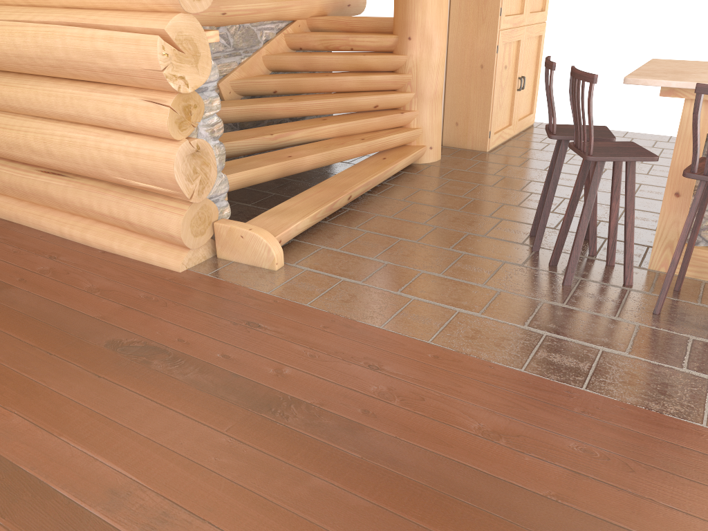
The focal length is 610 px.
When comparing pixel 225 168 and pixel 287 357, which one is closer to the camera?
pixel 287 357

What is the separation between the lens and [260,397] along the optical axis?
9.54ft

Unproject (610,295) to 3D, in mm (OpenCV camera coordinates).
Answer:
(1604, 188, 3838)

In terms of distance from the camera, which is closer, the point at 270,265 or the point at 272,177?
the point at 270,265

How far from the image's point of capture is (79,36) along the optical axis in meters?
3.82

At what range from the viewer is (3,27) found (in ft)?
13.7

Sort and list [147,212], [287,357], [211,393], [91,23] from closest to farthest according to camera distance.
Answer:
[211,393]
[287,357]
[91,23]
[147,212]

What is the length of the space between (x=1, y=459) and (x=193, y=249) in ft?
6.42

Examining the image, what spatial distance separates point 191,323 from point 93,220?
5.46 ft

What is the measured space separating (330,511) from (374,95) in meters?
4.75

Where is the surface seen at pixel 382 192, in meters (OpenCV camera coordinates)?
(0.26, -0.68, 5.74)

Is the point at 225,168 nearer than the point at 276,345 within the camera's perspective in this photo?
No

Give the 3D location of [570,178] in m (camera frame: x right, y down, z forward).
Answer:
(2.17, -0.88, 6.15)

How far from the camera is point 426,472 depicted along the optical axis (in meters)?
2.45

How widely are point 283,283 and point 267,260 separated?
265 mm

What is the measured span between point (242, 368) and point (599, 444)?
5.62 feet

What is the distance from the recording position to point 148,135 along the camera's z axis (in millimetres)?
4002

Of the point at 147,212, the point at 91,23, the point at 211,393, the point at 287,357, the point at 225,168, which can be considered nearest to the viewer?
the point at 211,393

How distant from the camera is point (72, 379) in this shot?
3.04 meters

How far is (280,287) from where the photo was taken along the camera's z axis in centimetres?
396

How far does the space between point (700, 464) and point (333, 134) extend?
4.29 m

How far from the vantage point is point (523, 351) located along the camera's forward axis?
10.7ft

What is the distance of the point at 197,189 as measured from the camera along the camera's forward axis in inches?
157
